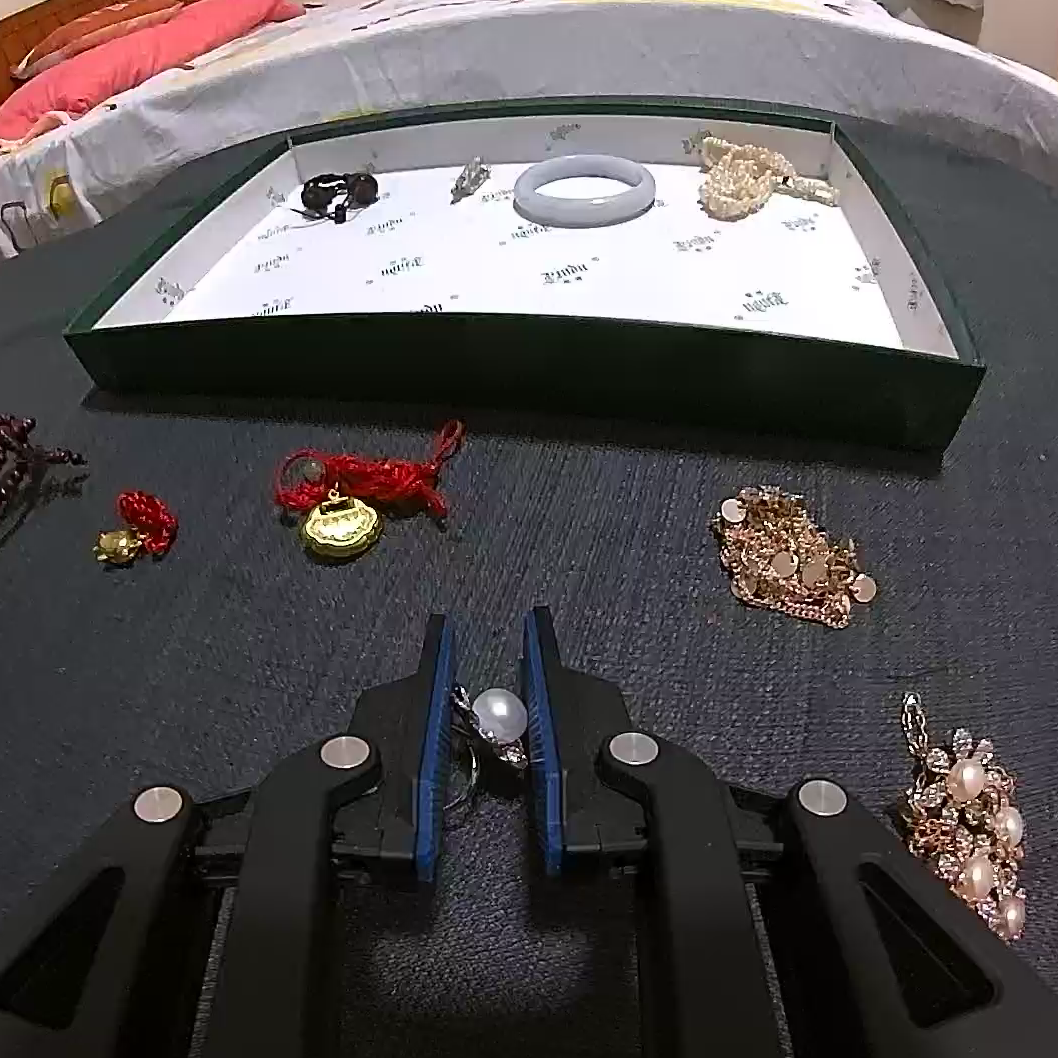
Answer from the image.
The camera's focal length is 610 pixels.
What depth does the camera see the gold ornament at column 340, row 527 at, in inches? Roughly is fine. About 6in
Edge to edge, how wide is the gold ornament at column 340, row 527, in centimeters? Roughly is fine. About 2cm
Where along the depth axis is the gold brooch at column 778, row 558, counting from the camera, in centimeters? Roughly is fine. About 13cm
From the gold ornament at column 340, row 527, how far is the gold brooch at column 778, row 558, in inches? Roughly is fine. About 4in
